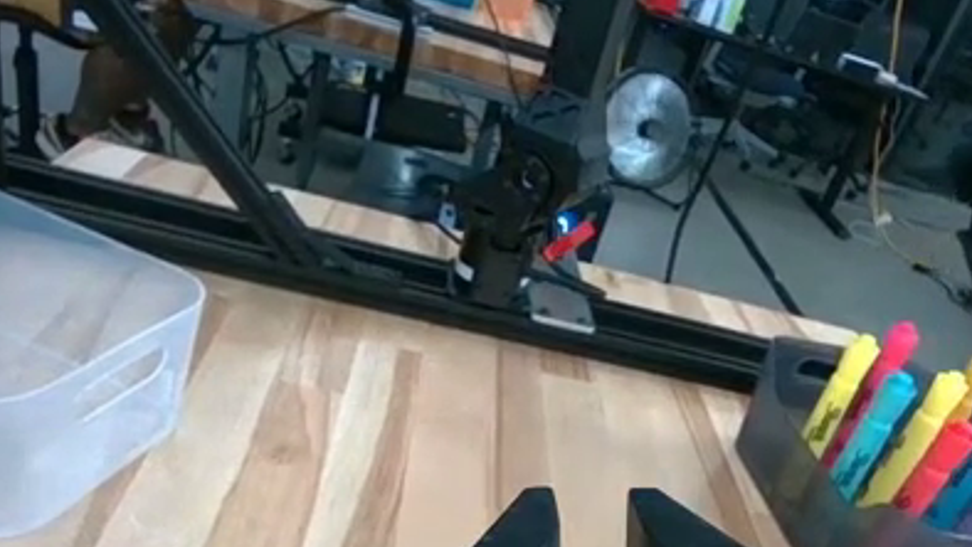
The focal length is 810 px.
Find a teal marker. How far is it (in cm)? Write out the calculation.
Location: (896, 395)
Edges: (840, 488), (907, 376)
Span in pixels = √((907 − 840)² + (488 − 376)²) = 131 px
True span ≈ 7.7 cm
Distance = focal length × true span / span in pixels = 810 × 7.7 / 131 = 47.6 cm
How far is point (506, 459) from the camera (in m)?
0.49
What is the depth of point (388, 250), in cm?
64.2
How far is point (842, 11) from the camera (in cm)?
400.2
